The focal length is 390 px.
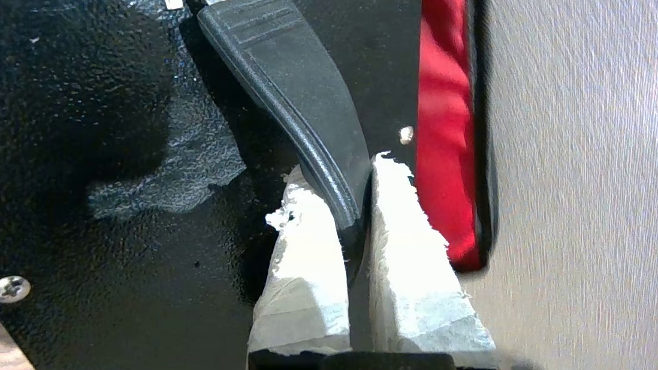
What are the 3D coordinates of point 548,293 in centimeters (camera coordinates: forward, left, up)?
(26.1, -14.7, -7.3)

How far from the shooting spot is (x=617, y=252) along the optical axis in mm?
212

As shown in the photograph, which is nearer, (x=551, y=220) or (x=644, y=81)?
(x=644, y=81)

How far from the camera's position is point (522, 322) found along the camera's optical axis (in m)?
0.292

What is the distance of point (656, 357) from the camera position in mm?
227

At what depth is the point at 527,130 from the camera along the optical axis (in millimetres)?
214

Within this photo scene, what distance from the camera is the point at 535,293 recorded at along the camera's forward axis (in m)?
0.269

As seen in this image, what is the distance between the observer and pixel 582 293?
0.242m

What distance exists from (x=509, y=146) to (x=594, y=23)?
0.076m

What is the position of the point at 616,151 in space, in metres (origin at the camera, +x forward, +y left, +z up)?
(0.187, -0.137, 0.016)

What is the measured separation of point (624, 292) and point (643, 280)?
1.4cm

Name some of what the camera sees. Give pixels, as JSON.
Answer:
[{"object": "black top handle", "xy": [290, 87]}]

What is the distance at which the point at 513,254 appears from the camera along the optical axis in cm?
26.5

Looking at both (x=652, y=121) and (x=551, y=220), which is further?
(x=551, y=220)

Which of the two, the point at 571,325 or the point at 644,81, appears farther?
the point at 571,325

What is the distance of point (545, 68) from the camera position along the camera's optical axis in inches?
7.55

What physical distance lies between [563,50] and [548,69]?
0.42 inches

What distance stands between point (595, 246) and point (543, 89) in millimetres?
95
